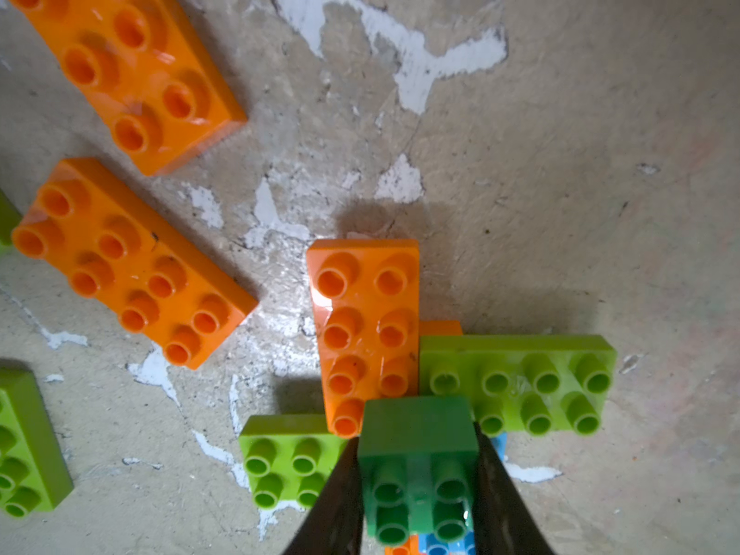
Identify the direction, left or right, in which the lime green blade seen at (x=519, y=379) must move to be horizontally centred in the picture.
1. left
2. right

1

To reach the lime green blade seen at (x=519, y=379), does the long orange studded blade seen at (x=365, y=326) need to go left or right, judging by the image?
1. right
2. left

1

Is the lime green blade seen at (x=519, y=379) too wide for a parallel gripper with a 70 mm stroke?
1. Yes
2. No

2

